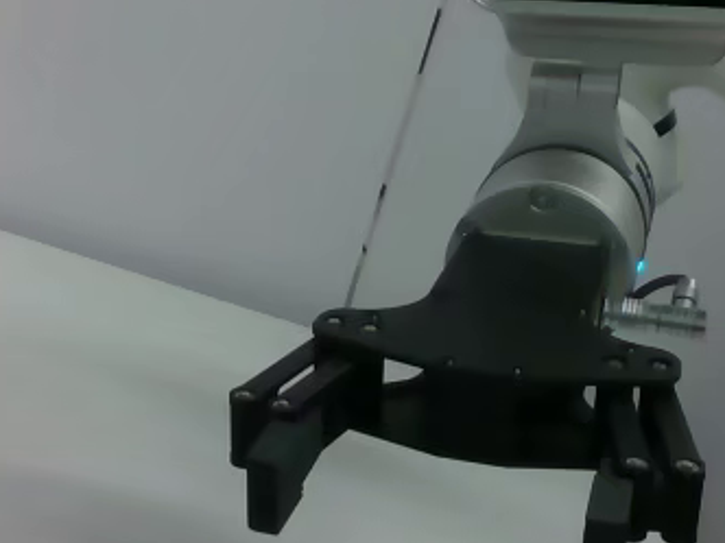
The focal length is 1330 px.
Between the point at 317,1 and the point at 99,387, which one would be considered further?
the point at 317,1

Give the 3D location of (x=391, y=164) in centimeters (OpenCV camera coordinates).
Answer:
(1.9, -7.0, 87.2)

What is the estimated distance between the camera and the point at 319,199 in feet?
2.880

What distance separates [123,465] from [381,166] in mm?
359

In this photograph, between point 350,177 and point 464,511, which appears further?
point 350,177

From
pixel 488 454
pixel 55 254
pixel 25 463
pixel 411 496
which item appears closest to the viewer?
pixel 488 454

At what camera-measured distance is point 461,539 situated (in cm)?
60.9

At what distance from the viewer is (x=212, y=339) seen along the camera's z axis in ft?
2.510

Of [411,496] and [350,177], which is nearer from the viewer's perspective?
[411,496]

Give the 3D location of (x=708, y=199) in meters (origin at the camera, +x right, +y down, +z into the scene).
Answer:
(0.211, -0.044, 0.838)

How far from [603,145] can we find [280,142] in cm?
43.8

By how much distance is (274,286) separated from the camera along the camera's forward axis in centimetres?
89.3

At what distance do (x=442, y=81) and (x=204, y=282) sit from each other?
20.6 cm

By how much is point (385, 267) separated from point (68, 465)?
1.236 feet

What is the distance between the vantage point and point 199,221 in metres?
0.878

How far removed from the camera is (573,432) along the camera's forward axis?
35.7 centimetres

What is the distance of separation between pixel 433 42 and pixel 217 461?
354mm

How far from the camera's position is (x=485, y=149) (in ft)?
2.858

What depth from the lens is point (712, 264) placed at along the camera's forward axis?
846mm

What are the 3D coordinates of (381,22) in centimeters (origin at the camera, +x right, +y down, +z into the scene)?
(1.1, -15.8, 84.7)

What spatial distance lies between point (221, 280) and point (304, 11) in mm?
186

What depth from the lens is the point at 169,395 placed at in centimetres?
66.2

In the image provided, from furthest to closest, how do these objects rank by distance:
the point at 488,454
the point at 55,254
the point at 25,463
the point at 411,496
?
the point at 55,254 > the point at 411,496 > the point at 25,463 > the point at 488,454
